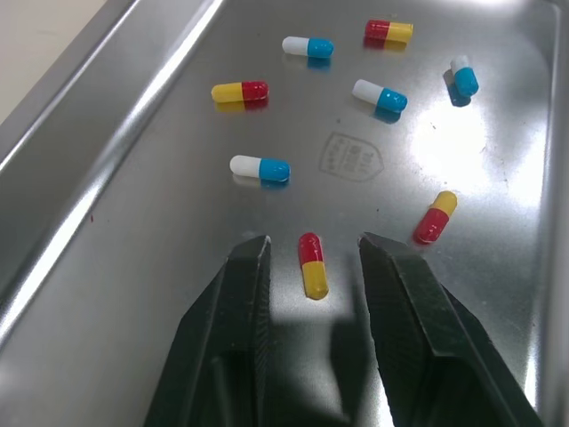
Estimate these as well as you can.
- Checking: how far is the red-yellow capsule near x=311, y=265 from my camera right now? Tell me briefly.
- The camera is 11.0 cm from the red-yellow capsule near x=311, y=265.
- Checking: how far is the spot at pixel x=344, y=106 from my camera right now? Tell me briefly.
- The camera is 14.2 cm from the spot at pixel x=344, y=106.
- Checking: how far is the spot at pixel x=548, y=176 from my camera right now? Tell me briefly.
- The camera is 12.2 cm from the spot at pixel x=548, y=176.
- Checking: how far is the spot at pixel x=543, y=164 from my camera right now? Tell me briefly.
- The camera is 12.7 cm from the spot at pixel x=543, y=164.
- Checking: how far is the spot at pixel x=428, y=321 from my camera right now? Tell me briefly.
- The camera is 6.2 cm from the spot at pixel x=428, y=321.
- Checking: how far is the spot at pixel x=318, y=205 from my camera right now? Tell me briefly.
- The camera is 12.3 cm from the spot at pixel x=318, y=205.
